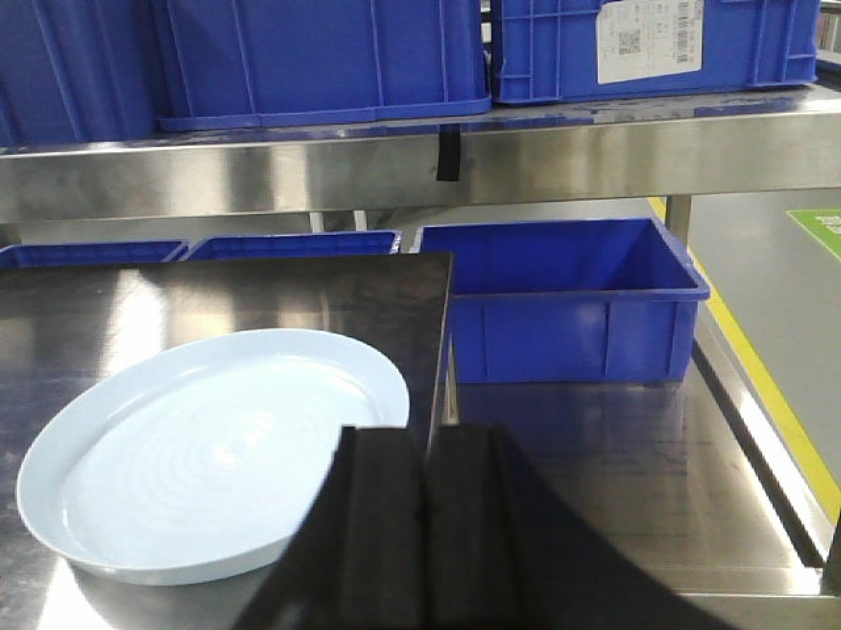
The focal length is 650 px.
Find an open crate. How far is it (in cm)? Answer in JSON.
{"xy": [567, 301], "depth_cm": 104.5}
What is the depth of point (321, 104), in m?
0.67
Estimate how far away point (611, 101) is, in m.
0.64
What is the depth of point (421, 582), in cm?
7.9
